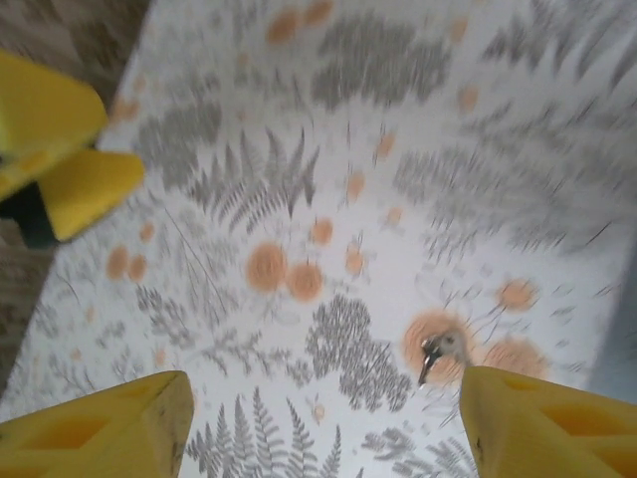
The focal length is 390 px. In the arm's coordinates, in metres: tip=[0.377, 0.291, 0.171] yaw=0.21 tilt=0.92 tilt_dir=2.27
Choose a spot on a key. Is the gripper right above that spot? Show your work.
Key: at (435, 355)
Going straight down, the gripper lands at: (469, 377)
Gap right in the picture ≈ -0.018 m
Gap up in the picture ≈ 0.013 m
Picture right, in the arm's axes = (cos(yaw), sin(yaw)) = (cos(0.21), sin(0.21)) = (0.978, 0.208)
Picture up, in the arm's axes = (-sin(yaw), cos(yaw)) = (-0.208, 0.978)
Move = gap right × picture right + gap up × picture up = -0.018 × (0.978, 0.208) + 0.013 × (-0.208, 0.978) = (-0.020, 0.009) m
New position = tip + move = (0.377, 0.291) + (-0.020, 0.009) = (0.357, 0.300) m
Length of the move = √((-0.020)² + 0.009²) = 0.022 m
Lined up (within 0.02 m)? 0.022 ≥ 0.02, so no
